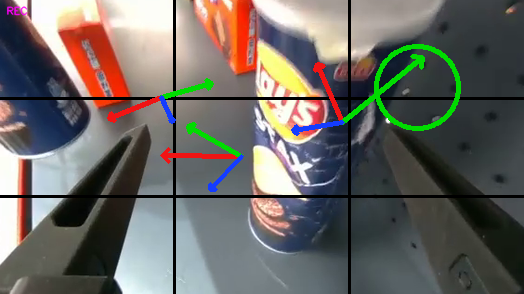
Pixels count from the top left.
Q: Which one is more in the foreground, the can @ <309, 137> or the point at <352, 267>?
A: can @ <309, 137>
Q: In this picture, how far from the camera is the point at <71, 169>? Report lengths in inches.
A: 11.8
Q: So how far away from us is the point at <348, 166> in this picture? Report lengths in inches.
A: 6.9
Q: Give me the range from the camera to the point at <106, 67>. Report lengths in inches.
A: 12.5
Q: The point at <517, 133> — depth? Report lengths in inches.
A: 6.7
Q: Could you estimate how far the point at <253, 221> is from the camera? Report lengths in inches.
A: 10.4
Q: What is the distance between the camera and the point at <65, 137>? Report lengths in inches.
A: 8.8
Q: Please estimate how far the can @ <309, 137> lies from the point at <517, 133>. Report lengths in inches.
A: 4.5
